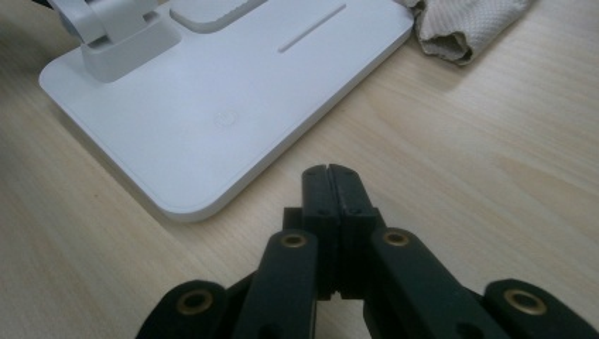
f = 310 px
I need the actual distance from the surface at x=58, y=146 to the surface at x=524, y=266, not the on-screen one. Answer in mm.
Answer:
207 mm.
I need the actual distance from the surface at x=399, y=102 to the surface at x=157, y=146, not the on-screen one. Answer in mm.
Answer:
116 mm.
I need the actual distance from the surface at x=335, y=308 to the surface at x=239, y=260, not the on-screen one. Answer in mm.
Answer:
40 mm.
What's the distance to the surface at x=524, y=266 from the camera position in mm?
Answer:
109 mm.
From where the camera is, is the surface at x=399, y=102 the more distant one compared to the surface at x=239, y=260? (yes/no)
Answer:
Yes.
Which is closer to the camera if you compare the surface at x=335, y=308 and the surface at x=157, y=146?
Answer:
The surface at x=335, y=308.
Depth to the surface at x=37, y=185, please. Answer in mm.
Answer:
136 mm.
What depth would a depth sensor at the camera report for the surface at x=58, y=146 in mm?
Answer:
148 mm.
